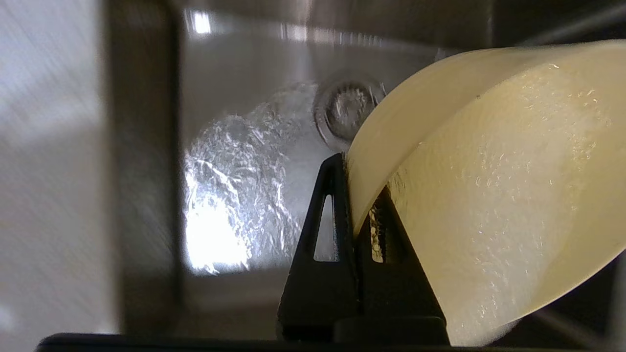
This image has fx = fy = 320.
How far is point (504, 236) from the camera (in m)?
0.158
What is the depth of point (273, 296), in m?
0.453
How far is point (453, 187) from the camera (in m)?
0.156
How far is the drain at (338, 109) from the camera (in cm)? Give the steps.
Actual size ≈ 11.0 cm
Edges: (321, 136), (363, 75)
Size in pixels = √((363 − 321)² + (136 − 75)²) = 74 px
Distance from the camera = focal length × actual size ÷ size in pixels = 320 × 11.0 ÷ 74 = 47.6 cm
